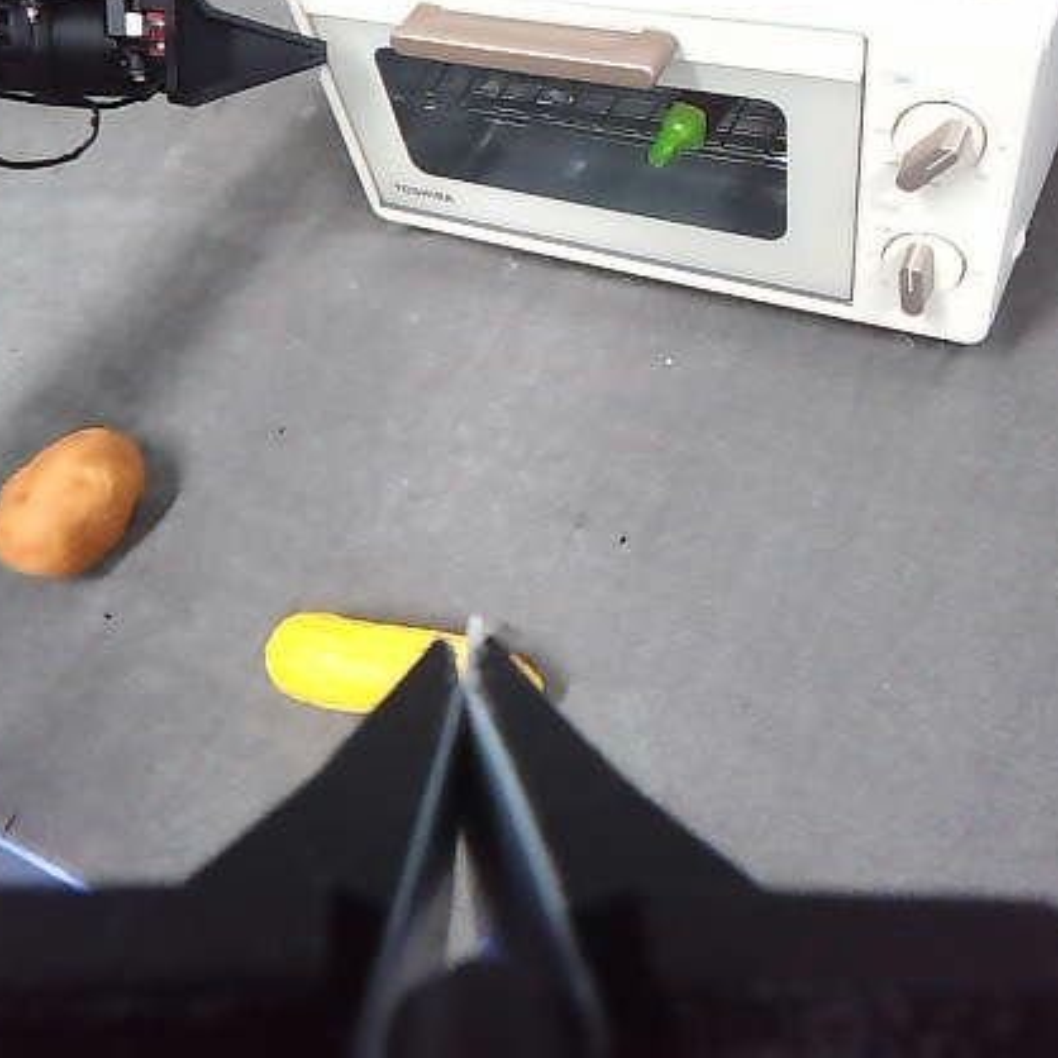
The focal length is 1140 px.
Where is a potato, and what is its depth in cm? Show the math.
Position in the image: (69, 502)
Edge pixels: (8, 566), (133, 441)
Apparent size = √((133 - 8)² + (566 - 441)²) = 177 px
Actual size ≈ 9.3 cm
Depth = focal length · actual size / apparent size = 1140 · 9.3 / 177 = 59.9 cm
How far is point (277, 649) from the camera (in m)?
0.538
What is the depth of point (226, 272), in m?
0.751
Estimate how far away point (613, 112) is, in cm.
55.4
